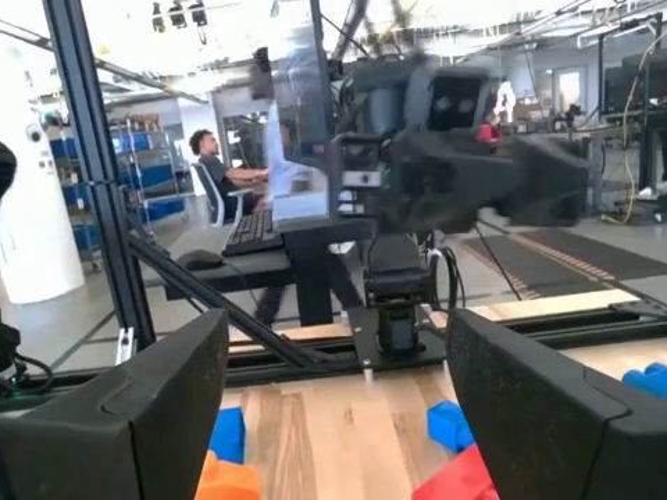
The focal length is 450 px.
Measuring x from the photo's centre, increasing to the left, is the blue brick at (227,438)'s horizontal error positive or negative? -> positive
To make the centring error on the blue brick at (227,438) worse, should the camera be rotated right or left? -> right
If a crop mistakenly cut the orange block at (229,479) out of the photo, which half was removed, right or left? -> left
